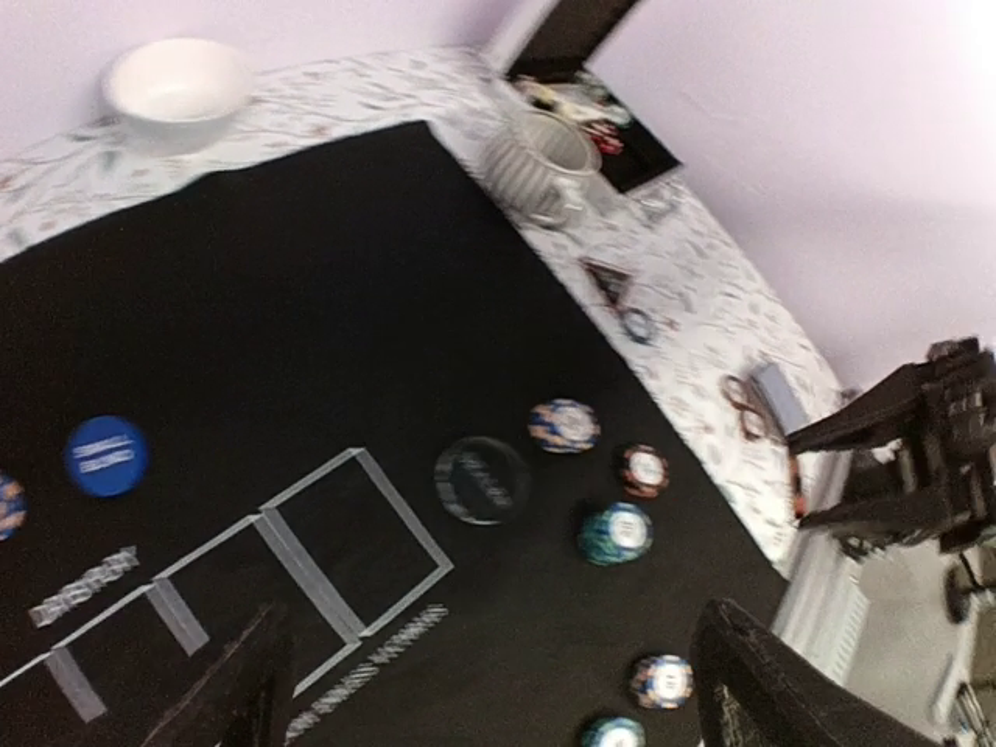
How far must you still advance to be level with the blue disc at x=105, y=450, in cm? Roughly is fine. Approx. 14 centimetres.
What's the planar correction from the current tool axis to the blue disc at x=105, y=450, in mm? In the gripper's own frame, pointing the fingers straight at the blue disc at x=105, y=450 calls for a shift of 225 millimetres to the left and 64 millimetres down.
